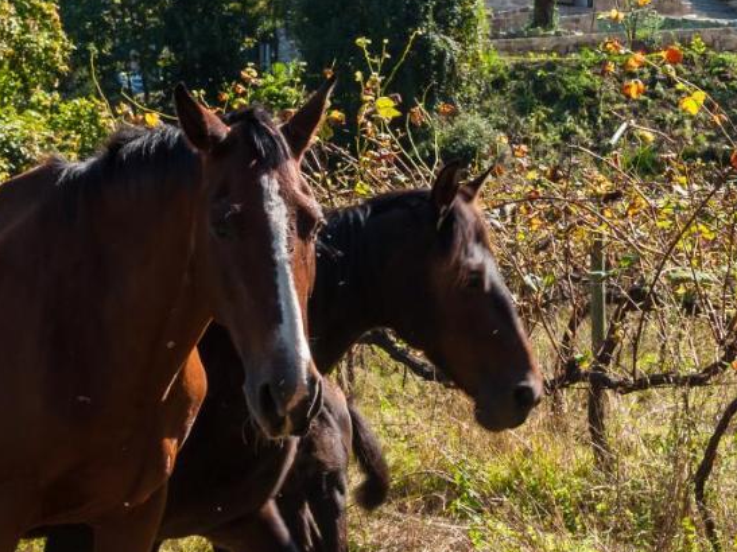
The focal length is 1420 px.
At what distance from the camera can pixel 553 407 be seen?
303 inches

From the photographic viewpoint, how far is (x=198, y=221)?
12.1ft

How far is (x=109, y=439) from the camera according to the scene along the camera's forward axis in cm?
397

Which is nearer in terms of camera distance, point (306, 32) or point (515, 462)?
point (515, 462)

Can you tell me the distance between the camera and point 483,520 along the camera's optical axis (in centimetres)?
622

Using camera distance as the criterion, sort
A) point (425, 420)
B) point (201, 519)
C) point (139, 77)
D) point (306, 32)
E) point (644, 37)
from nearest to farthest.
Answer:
point (201, 519) → point (644, 37) → point (425, 420) → point (306, 32) → point (139, 77)

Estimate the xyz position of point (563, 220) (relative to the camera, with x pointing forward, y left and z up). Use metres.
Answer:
(7.55, -1.05, 0.30)

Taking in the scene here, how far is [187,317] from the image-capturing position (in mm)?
3849

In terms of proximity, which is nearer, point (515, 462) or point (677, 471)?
point (677, 471)

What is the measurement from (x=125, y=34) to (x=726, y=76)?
14.9 meters

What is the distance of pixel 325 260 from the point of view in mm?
5221

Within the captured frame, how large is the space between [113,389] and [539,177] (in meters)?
3.65

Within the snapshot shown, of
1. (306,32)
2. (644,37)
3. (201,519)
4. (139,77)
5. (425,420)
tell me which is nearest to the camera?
(201,519)

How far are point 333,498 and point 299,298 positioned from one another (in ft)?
7.41

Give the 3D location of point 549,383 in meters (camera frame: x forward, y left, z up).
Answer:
(6.72, -0.86, -0.51)

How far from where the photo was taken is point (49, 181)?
4.40 meters

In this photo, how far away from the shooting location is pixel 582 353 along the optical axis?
733cm

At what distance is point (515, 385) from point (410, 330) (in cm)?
52

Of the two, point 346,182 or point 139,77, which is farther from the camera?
point 139,77

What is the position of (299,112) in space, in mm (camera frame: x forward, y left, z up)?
(3811, 183, 440)

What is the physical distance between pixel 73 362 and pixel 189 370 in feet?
1.17

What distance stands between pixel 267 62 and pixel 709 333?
32472 millimetres

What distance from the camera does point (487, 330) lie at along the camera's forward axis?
4.96 m
